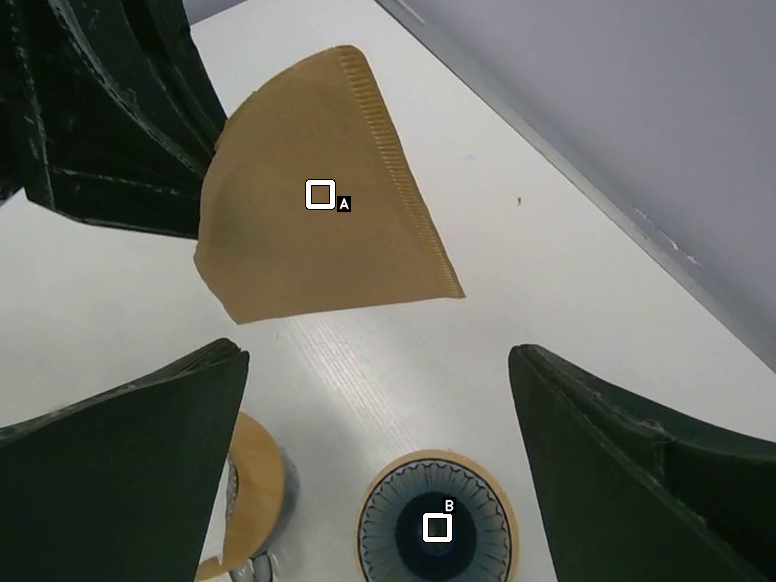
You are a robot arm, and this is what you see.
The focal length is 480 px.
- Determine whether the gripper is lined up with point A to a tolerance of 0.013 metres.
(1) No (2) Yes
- (1)
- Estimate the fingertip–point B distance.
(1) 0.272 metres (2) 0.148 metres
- (1)
